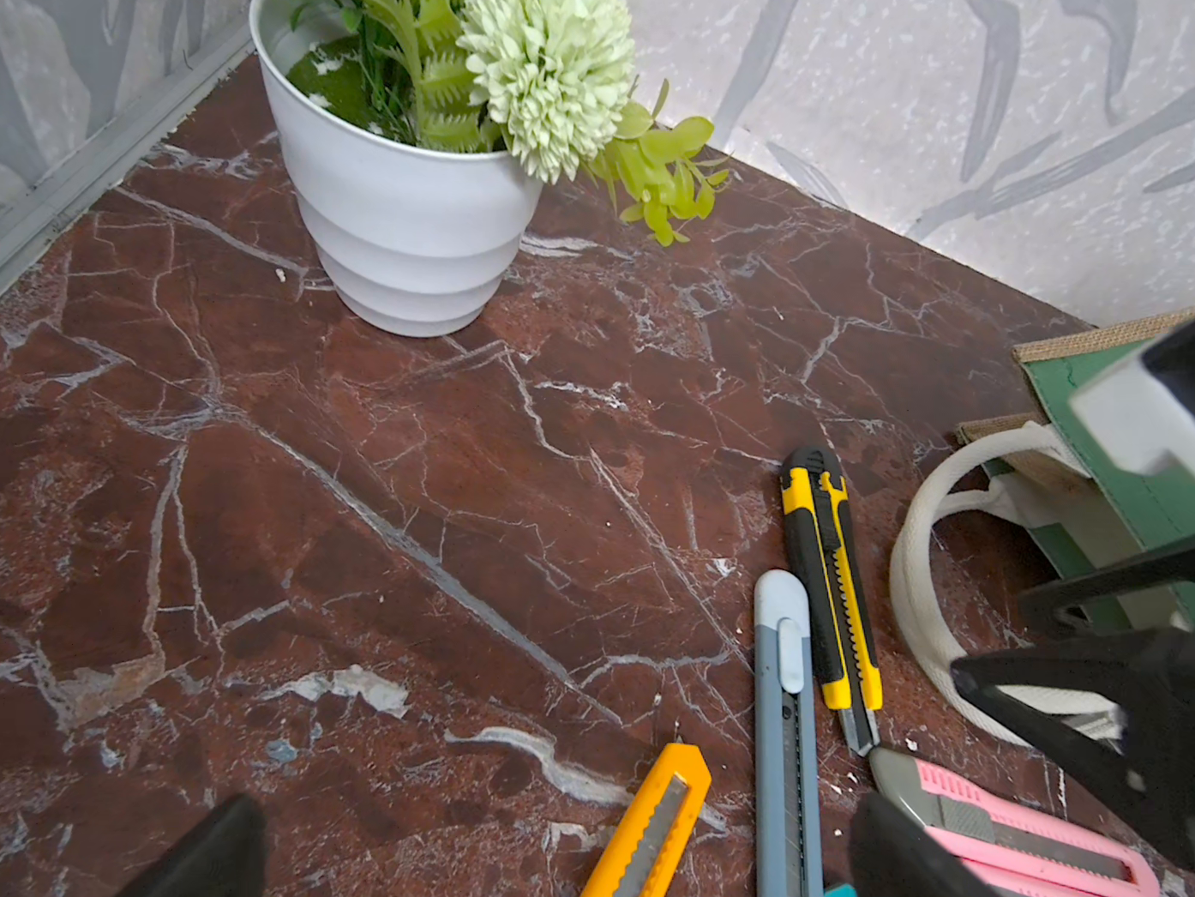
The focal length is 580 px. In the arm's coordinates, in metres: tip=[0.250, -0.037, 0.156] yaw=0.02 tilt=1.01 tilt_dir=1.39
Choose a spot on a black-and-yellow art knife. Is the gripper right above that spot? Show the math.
Black-and-yellow art knife: at (819, 535)
Going straight down, the gripper lands at: (446, 841)
Error right in the image ≈ 0.185 m
Error up in the image ≈ 0.135 m
Image right, in the arm's axes = (cos(yaw), sin(yaw)) = (cos(0.02), sin(0.02)) = (1.000, 0.020)
Image up, in the arm's axes = (-sin(yaw), cos(yaw)) = (-0.020, 1.000)
Move = error right × image right + error up × image up = 0.185 × (1.000, 0.020) + 0.135 × (-0.020, 1.000) = (0.182, 0.139) m
New position = tip + move = (0.250, -0.037) + (0.182, 0.139) = (0.432, 0.102) m
Distance to move = √(0.182² + 0.139²) = 0.229 m
Lined up (within 0.02 m)? 0.229 ≥ 0.02, so no
